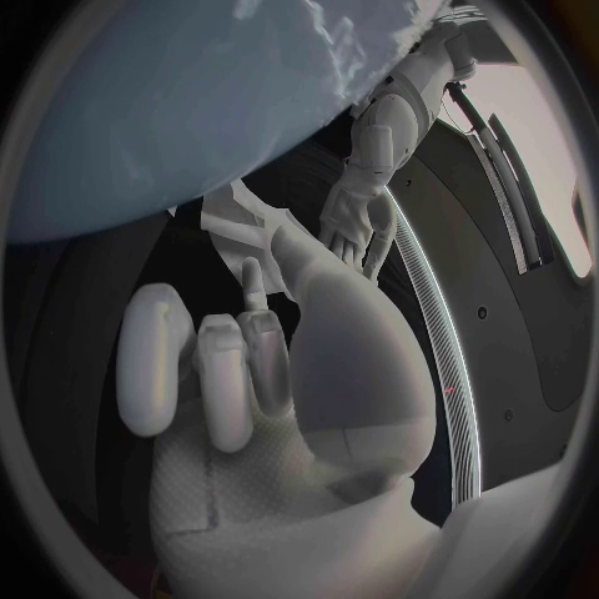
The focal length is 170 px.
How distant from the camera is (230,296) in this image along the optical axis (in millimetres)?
545

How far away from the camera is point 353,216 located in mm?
230

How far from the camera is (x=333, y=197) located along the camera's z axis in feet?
0.75

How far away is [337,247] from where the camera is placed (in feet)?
0.80

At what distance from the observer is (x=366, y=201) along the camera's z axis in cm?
21.9

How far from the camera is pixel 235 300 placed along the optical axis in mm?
548
